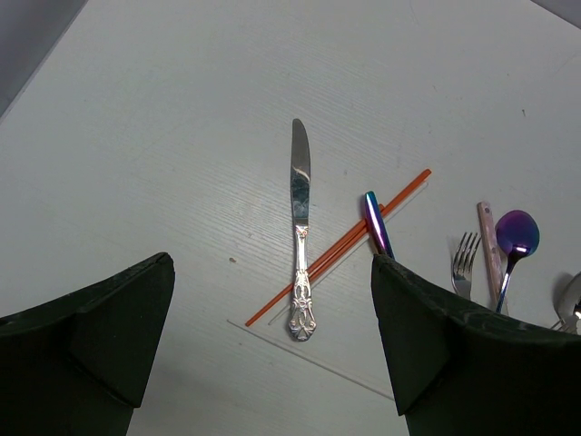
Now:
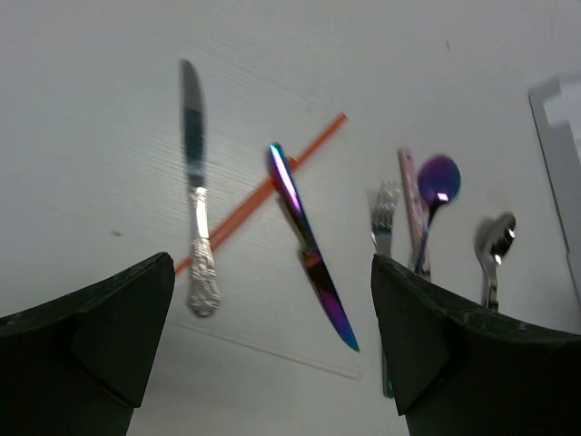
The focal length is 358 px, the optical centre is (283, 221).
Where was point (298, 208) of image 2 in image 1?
[384, 248]
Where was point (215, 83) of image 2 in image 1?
[320, 138]
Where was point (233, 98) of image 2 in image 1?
[335, 152]
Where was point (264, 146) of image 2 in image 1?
[360, 194]
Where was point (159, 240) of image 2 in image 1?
[265, 268]
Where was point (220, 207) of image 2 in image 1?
[319, 244]
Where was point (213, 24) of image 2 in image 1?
[321, 90]
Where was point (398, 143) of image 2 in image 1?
[478, 198]
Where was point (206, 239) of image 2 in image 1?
[305, 271]
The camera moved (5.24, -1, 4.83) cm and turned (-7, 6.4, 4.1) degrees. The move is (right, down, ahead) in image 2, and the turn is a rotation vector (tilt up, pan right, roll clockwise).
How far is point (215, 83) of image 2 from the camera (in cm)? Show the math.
In image 1: (320, 138)
Lens distortion: small
Corrected for the turn = (320, 138) rotated by (7, -6.4, -4.1) degrees = (273, 90)
Parallax in x = 273 - 215 = 58 px
Pixels from centre = 273 - 283 = -10 px
Depth = (focal length * move right - pixels from centre * move ahead) / parallax = (358 * 5.24 - (-10) * 4.83) / 58 = (1875.92 - (-48.3)) / 58 = 1924.22 / 58 = 33.2 cm
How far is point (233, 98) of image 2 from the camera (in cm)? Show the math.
In image 1: (335, 152)
Lens distortion: small
Corrected for the turn = (335, 152) rotated by (7, -6.4, -4.1) degrees = (289, 104)
Parallax in x = 289 - 233 = 56 px
Pixels from centre = 289 - 283 = 6 px
Depth = (focal length * move right - pixels from centre * move ahead) / parallax = (358 * 5.24 - 6 * 4.83) / 56 = (1875.92 - 28.98) / 56 = 1846.94 / 56 = 33.0 cm
